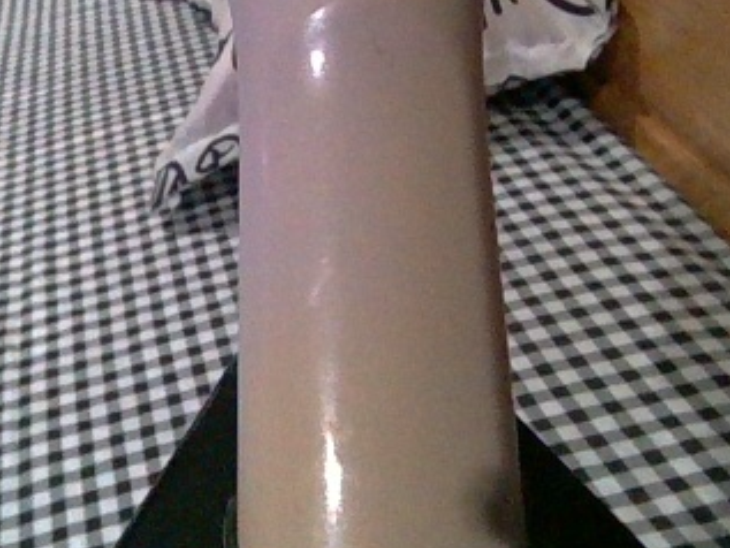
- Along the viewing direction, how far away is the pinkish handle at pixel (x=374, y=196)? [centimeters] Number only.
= 7.8
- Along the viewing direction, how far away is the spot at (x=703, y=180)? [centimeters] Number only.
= 68.9
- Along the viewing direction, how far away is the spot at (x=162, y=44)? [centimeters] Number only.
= 104.3
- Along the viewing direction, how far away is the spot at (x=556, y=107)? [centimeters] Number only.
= 83.2
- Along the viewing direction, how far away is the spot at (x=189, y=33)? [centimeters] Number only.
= 105.5
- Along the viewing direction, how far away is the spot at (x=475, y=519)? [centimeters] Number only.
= 7.2
